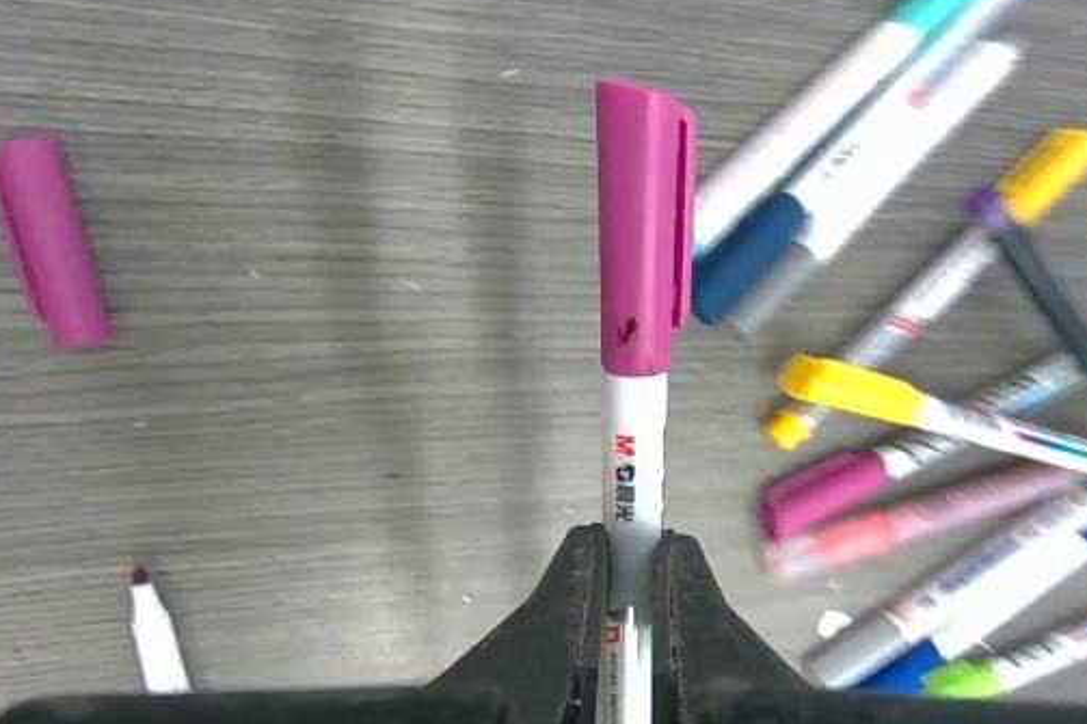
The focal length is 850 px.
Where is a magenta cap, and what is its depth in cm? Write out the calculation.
Location: (33, 193)
Edges: (18, 141), (78, 346)
Size in the image = √((78 − 18)² + (346 − 141)²) = 214 px
Real size ≈ 4.1 cm
Distance = focal length × real size ÷ size in the image = 850 × 4.1 ÷ 214 = 16.3 cm
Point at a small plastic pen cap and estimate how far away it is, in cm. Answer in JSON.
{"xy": [848, 387], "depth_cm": 22.9}
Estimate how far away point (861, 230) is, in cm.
24.8
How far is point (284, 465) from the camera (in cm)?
20.3
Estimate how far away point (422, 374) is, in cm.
21.1
